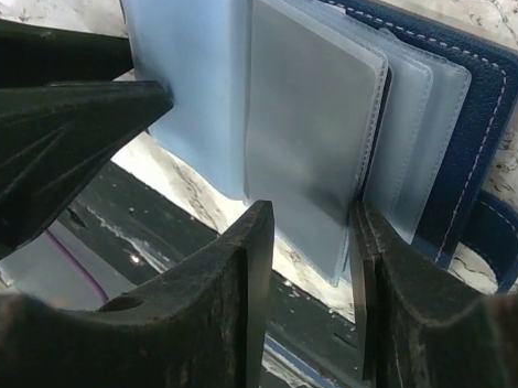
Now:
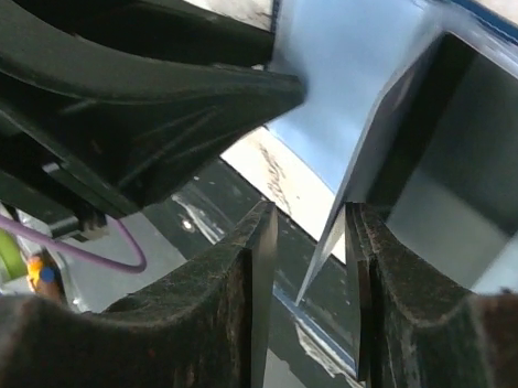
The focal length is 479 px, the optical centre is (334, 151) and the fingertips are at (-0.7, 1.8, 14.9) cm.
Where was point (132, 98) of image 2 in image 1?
out of view
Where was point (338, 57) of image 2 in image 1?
[184, 51]
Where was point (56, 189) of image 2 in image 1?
out of view
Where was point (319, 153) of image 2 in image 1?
[201, 157]
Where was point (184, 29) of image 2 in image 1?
[24, 50]
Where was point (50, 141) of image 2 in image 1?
out of view
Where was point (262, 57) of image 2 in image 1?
[124, 67]
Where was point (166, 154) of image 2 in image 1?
[25, 187]
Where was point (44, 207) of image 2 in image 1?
out of view
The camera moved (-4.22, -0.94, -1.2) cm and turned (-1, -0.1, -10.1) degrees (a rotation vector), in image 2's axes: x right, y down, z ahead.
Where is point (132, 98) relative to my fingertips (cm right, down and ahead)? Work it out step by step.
Match in image 1: out of view, so can't triangulate
Depth ≈ 13.7 cm
Right of the camera = (x − centre x) × depth / focal length = (132 − 334) × 13.7 / 479 = -5.8 cm
Down from the camera = (y − centre y) × depth / focal length = (98 − 151) × 13.7 / 479 = -1.5 cm
Offset = (right, down, depth) − fingertips = (-5.8, -1.5, 13.7) − (-0.7, 1.8, 14.9) = (-5.1, -3.3, -1.2) cm
Is that point where the fingertips would close? no
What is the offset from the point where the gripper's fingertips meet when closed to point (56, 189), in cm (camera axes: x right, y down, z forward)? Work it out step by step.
Match in image 1: out of view, so can't triangulate
Depth ≈ 15.4 cm
Right of the camera = (x − centre x) × depth / focal length = (56 − 334) × 15.4 / 479 = -8.9 cm
Down from the camera = (y − centre y) × depth / focal length = (189 − 151) × 15.4 / 479 = 1.2 cm
Offset = (right, down, depth) − fingertips = (-8.9, 1.2, 15.4) − (-0.7, 1.8, 14.9) = (-8.2, -0.6, 0.5) cm
Is that point where the fingertips would close? no
